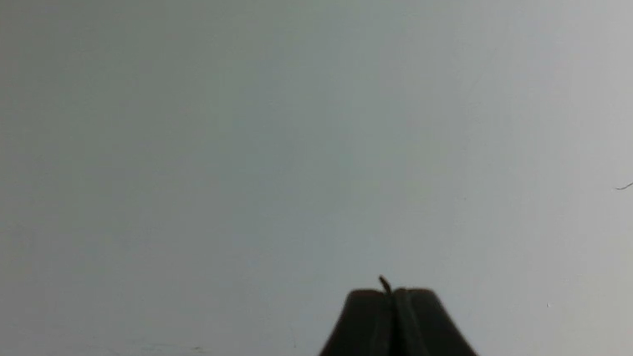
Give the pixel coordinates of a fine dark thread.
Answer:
[385,284]

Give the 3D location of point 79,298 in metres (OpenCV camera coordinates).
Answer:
(-0.275, 0.140, 0.913)

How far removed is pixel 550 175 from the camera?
76.3 centimetres

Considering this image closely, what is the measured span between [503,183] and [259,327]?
12.50 inches

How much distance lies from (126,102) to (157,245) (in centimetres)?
16.5

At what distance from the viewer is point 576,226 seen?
2.501 ft

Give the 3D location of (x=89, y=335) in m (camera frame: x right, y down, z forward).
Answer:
(-0.264, 0.183, 0.916)

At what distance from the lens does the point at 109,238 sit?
892 mm

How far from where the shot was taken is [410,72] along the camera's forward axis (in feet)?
2.566

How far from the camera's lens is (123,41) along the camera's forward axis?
84.6 cm

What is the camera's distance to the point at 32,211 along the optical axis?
90.6cm

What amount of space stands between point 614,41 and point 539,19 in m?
0.076

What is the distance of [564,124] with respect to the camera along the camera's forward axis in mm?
754

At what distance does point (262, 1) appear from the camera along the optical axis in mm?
804

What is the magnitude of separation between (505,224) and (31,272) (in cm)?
54.9
